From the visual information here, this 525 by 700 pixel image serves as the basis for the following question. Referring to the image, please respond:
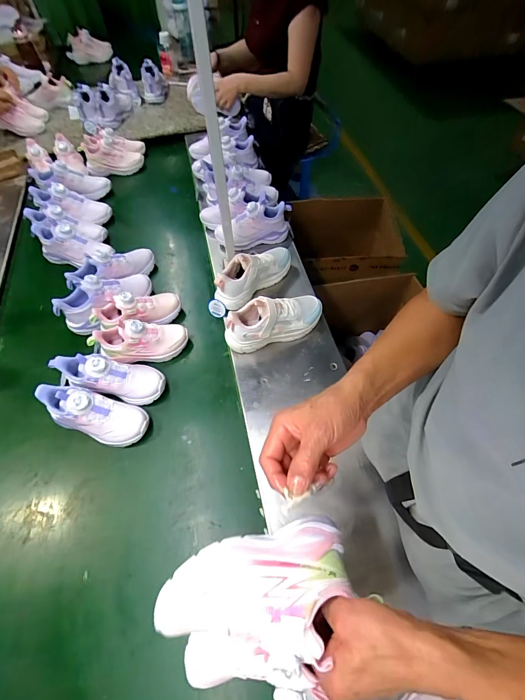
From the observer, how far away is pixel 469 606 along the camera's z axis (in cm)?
39.8

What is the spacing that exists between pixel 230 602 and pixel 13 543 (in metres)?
0.500

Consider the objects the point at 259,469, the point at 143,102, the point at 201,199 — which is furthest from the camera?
the point at 143,102

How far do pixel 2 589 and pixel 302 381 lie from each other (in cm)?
62.5

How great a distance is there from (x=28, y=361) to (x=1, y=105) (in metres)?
1.105

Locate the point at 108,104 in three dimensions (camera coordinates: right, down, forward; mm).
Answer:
(-611, -974, 1292)

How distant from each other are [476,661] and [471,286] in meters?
0.310

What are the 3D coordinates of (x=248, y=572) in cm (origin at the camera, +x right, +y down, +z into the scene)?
(-1.3, 20.5, 29.8)

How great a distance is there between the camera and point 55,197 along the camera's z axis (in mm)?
986

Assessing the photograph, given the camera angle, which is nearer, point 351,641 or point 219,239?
point 351,641

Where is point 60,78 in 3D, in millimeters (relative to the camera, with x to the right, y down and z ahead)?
(-886, -1189, 1428)

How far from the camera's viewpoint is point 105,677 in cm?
48.1

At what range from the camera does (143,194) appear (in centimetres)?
116.0

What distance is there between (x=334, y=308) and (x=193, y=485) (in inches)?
35.75

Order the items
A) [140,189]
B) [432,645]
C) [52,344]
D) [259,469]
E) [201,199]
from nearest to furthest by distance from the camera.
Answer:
1. [432,645]
2. [259,469]
3. [52,344]
4. [201,199]
5. [140,189]

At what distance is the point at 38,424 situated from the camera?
2.320 feet

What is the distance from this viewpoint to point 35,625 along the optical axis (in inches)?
19.79

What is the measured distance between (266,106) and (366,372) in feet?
4.265

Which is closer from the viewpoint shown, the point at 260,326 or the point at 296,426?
the point at 296,426

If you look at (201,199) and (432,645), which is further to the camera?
(201,199)

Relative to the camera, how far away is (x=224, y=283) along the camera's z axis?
0.742m

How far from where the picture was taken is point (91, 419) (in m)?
0.621

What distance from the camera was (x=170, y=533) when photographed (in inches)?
22.56
